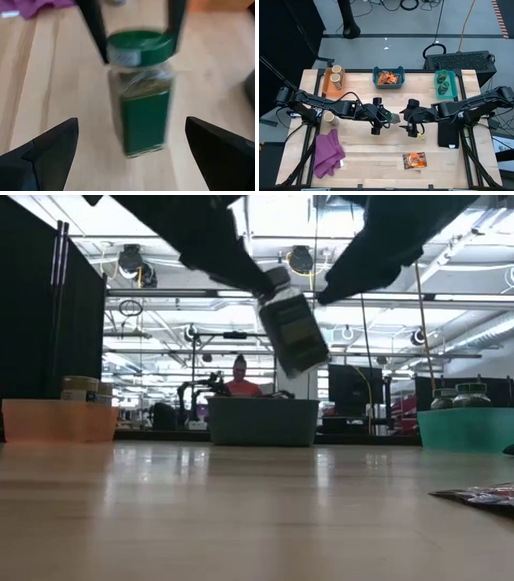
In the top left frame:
> Distance of the green spice jar seen at (141, 92) from the gripper fingertips? In m, please. A rough figure will do.
0.02
